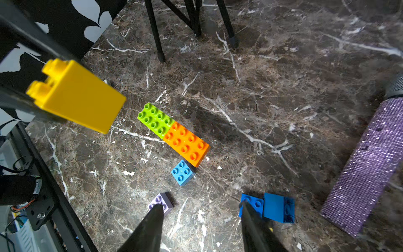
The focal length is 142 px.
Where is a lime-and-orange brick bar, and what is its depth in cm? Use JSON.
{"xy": [174, 133], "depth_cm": 20.0}
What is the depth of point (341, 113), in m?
0.238
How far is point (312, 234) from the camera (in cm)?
19.9
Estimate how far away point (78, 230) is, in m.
0.306
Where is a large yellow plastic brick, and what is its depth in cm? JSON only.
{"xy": [76, 96], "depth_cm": 9.1}
